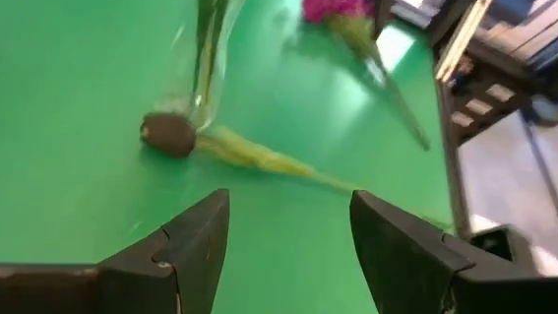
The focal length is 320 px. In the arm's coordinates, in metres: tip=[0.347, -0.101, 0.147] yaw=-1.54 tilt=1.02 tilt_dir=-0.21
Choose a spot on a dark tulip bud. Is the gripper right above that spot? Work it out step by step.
Dark tulip bud: at (167, 134)
Going straight down, the gripper lands at: (190, 295)
Error right in the image ≈ -0.037 m
Error up in the image ≈ 0.115 m
Image right, in the arm's axes = (cos(yaw), sin(yaw)) = (cos(-1.54), sin(-1.54)) = (0.031, -1.000)
Image up, in the arm's axes = (-sin(yaw), cos(yaw)) = (1.000, 0.031)
Move = error right * image right + error up * image up = -0.037 * (0.031, -1.000) + 0.115 * (1.000, 0.031) = (0.114, 0.041) m
Goal = tip + move = (0.347, -0.101) + (0.114, 0.041) = (0.461, -0.060) m
Length of the move = sqrt(0.114^2 + 0.041^2) = 0.121 m
Lined up (within 0.02 m)? 0.121 >= 0.02, so no
